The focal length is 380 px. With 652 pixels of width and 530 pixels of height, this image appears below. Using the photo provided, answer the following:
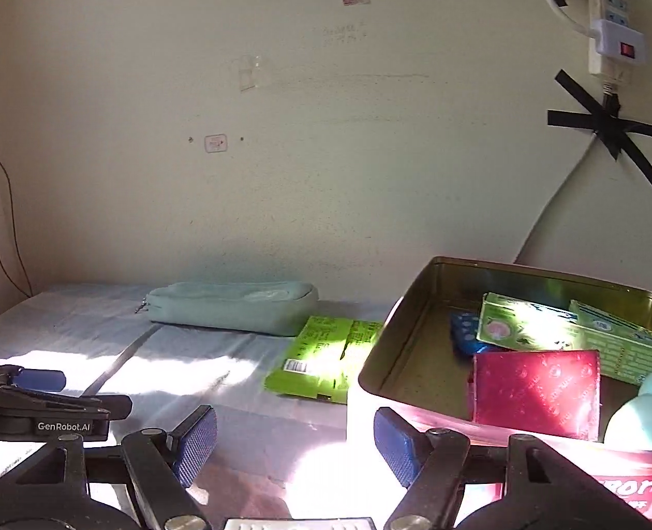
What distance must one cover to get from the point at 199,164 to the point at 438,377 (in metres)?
0.386

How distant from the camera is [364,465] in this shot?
0.215m

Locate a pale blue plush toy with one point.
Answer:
[648,417]

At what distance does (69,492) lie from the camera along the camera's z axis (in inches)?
2.04

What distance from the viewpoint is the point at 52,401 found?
0.168 m

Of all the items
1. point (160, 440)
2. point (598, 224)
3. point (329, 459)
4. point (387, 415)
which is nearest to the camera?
point (160, 440)

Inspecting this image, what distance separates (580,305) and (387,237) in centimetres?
23.9

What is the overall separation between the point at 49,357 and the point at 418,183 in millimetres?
474

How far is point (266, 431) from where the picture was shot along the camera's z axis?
270mm

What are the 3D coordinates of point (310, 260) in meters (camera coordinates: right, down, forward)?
(-0.019, -0.006, 0.499)

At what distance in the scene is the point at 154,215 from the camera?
0.533 meters

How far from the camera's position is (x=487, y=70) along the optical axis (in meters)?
0.370

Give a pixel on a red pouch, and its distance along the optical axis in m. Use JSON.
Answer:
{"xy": [534, 391], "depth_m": 0.221}

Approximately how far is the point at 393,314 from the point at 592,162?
31.8 centimetres

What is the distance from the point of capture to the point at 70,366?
35.3cm

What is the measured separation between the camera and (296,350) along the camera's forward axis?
33.6 centimetres

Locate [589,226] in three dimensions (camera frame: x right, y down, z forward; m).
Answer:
(0.317, -0.058, 0.393)

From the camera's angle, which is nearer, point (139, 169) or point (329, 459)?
point (329, 459)

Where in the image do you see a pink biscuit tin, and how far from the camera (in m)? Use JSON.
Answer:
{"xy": [400, 370], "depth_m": 0.334}

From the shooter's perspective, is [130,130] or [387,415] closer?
[387,415]
